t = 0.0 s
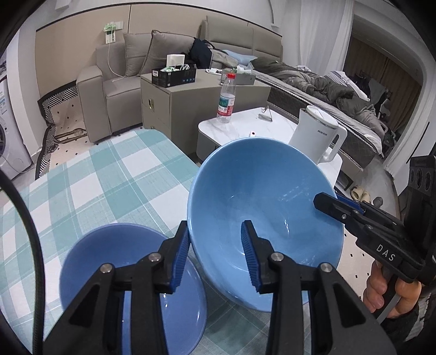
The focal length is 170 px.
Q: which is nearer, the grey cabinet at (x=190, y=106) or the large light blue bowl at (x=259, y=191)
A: The large light blue bowl
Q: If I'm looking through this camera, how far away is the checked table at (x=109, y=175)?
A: 32.2 cm
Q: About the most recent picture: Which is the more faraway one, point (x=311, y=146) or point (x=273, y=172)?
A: Point (x=311, y=146)
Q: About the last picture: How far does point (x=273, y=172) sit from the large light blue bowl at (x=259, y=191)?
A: 2.8 cm
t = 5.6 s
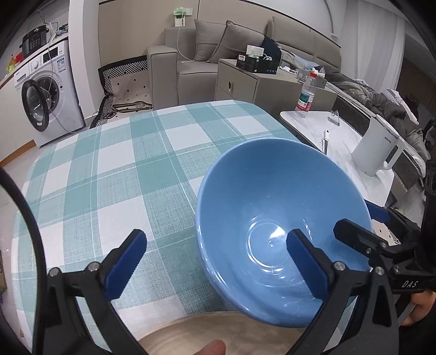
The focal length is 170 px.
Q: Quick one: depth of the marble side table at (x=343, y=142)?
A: 60.5 cm
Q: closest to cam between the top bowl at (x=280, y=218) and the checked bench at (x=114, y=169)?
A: The top bowl
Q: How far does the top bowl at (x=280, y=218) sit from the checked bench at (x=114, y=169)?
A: 27.1 cm
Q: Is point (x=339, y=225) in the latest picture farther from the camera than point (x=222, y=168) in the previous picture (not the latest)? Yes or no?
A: No
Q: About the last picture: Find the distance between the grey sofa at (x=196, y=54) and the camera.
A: 126.2 cm
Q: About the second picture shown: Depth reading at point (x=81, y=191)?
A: 21.5 cm
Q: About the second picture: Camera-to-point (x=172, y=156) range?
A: 28.5 cm
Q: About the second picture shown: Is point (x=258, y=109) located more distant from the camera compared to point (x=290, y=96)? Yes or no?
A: No
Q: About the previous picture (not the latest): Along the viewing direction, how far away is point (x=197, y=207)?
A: 13.7 cm
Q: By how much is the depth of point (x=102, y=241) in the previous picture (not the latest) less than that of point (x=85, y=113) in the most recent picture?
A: 86.0 cm
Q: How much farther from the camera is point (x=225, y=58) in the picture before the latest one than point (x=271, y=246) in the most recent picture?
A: 105.2 cm
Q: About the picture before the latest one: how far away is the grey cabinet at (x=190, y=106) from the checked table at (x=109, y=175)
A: 50.1 cm
